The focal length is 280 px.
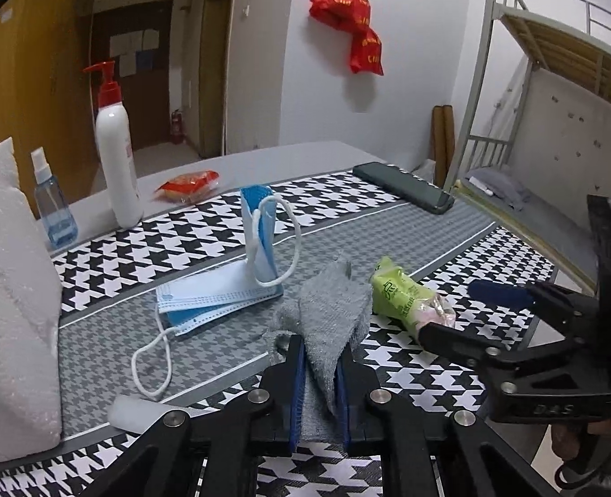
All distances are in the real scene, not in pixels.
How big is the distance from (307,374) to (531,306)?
0.177 m

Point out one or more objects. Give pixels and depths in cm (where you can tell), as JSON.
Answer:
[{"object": "small blue spray bottle", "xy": [52, 211]}, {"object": "white foam block", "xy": [7, 273]}, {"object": "red snack packet", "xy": [188, 182], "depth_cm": 33.1}, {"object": "tall white pump bottle", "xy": [114, 161], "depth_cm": 23.4}, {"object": "grey sock", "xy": [332, 314], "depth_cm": 11.7}]

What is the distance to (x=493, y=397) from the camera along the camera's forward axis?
86mm

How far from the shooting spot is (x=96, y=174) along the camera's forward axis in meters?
2.395

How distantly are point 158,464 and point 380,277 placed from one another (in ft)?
0.600

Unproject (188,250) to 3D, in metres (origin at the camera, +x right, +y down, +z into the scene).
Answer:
(-0.116, 0.000, 0.258)

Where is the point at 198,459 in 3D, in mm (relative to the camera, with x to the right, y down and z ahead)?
(-32, 59, 57)

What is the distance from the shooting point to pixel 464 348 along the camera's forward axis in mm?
121

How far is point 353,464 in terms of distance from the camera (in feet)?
0.384

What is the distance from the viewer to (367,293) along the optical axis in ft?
0.437

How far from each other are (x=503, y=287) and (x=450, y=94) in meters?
2.410

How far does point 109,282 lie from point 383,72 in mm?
1772

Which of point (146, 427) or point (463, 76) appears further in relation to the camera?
point (463, 76)

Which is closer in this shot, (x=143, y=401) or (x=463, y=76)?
(x=143, y=401)

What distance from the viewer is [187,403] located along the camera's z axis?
14.0cm

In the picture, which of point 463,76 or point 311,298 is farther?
point 463,76

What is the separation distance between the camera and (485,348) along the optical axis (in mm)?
113

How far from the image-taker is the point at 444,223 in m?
0.345
